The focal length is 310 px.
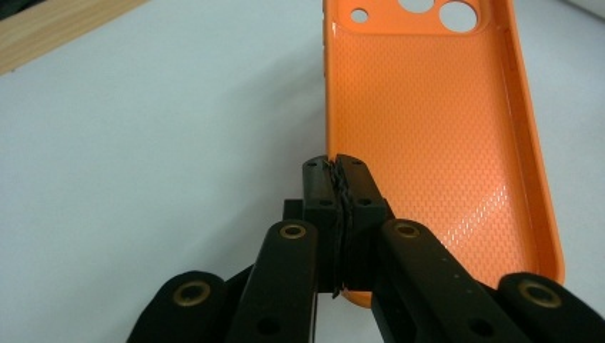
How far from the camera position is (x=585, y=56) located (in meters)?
0.22

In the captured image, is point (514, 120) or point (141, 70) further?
point (141, 70)

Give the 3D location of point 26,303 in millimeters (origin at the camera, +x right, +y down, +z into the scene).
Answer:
(-141, 67, 157)

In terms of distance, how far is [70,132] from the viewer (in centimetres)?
20.3

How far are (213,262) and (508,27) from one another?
16.7 cm

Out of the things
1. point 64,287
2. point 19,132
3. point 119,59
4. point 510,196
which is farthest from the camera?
point 119,59

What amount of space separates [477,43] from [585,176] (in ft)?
0.45

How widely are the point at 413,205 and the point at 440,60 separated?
0.180 feet

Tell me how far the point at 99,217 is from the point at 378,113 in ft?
0.54

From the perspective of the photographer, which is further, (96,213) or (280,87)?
(280,87)

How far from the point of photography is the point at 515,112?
105 millimetres

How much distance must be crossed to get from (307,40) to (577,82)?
19.2cm

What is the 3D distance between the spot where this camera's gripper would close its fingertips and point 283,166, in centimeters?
8.0

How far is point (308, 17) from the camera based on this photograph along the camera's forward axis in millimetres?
246

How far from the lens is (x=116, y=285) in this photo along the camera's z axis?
161mm

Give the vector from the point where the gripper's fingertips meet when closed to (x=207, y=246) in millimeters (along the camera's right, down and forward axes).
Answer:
(-62, 33, 56)

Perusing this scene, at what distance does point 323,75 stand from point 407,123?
12.5 cm

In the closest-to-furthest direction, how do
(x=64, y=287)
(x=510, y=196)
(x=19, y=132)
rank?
(x=510, y=196) < (x=64, y=287) < (x=19, y=132)

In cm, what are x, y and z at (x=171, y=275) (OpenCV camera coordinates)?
(-6.9, 5.4, 16.3)

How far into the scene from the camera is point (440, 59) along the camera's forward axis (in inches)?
4.46

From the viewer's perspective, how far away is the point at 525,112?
0.10 meters

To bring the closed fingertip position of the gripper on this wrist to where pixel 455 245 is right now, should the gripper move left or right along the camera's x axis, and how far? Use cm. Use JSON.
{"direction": "right", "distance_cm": 3.9}

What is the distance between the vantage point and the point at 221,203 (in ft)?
0.59

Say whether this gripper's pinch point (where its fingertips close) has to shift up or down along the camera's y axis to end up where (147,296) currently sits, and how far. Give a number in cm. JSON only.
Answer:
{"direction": "down", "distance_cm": 5.7}

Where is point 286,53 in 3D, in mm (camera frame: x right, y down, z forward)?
(-12, -88, 230)

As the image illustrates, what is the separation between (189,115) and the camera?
0.680ft
